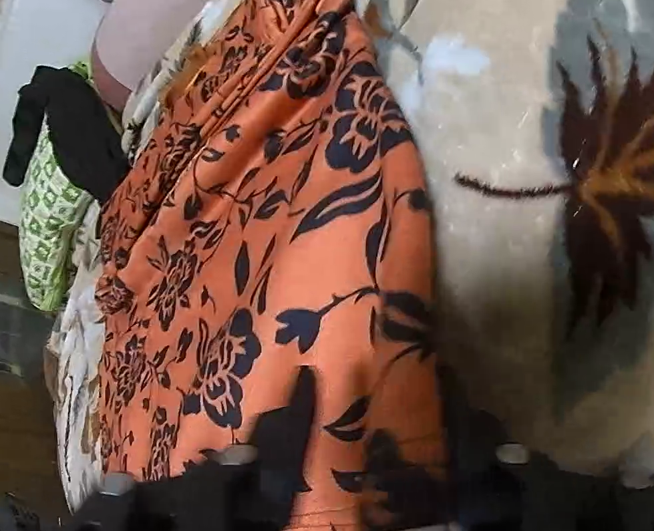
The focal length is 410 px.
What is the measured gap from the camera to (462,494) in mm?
70

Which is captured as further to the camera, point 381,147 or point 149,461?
point 149,461

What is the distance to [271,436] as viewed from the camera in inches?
3.62

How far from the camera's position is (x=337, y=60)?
227mm

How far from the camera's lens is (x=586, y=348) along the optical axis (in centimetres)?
9.8

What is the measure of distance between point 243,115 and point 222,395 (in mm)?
179

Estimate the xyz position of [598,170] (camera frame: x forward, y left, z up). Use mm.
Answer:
(104, -83, 30)

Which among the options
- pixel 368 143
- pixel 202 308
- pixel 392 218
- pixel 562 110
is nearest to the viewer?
pixel 562 110

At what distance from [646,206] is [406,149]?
94 millimetres

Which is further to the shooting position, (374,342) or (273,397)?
(273,397)

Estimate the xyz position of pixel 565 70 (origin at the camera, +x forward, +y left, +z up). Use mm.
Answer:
(117, -83, 71)

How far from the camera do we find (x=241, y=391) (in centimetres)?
17.9

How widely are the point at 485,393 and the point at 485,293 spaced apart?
3.3cm

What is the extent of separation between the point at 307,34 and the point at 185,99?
0.242 m

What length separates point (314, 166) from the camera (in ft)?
0.636

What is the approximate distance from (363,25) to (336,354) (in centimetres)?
20.0

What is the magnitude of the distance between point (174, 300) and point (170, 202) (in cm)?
8.1

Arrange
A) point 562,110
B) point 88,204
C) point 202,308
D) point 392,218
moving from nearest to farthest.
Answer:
point 562,110, point 392,218, point 202,308, point 88,204

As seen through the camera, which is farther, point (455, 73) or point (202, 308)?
point (202, 308)

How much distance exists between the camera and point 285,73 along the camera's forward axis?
9.42 inches

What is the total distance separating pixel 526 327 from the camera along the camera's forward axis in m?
0.114

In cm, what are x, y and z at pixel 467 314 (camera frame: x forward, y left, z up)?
(13.1, -4.7, -1.7)

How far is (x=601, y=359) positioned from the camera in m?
0.094
